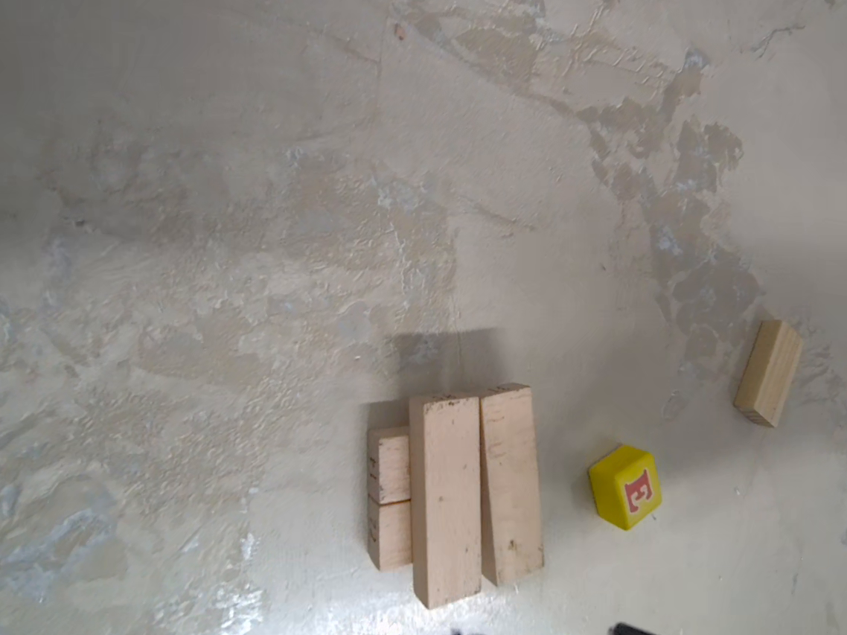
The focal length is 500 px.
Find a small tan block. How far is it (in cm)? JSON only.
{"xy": [767, 371], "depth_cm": 31.7}
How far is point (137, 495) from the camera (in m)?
0.170
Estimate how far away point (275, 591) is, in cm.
19.3
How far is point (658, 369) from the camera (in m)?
0.289
